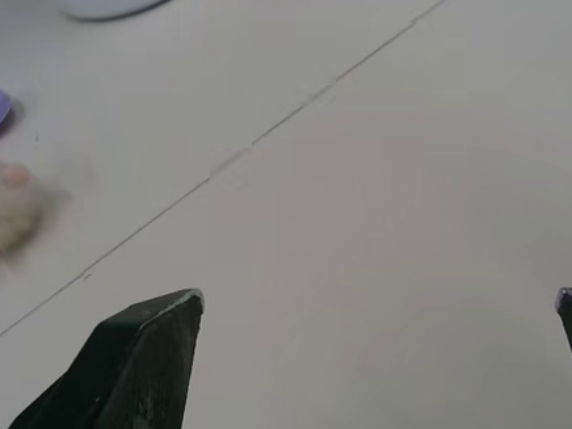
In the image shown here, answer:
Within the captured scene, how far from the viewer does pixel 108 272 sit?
0.972 ft

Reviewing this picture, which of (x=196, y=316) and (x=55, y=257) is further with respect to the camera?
(x=55, y=257)

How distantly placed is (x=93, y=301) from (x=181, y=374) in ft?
0.709

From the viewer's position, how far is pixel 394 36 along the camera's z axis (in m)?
0.342

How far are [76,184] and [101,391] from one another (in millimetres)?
314

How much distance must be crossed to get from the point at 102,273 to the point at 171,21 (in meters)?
0.249

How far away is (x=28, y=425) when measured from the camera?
61 millimetres

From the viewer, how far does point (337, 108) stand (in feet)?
1.041

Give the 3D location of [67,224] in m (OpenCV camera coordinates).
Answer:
(-0.133, 0.007, 0.331)

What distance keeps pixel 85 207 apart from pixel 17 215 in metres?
0.038

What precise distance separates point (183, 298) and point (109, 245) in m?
0.230

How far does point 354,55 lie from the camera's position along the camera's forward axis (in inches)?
13.46

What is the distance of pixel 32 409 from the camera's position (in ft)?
0.211

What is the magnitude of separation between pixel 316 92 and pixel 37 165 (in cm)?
20.3

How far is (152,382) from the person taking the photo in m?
0.074

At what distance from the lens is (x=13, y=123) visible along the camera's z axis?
1.398ft

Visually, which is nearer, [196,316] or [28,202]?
[196,316]

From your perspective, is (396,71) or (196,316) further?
(396,71)

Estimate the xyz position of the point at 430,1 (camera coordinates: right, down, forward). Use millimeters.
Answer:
(98, -143, 351)

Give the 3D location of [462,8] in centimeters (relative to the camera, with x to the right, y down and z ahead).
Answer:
(11.5, -13.4, 33.7)

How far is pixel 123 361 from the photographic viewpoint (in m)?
0.067
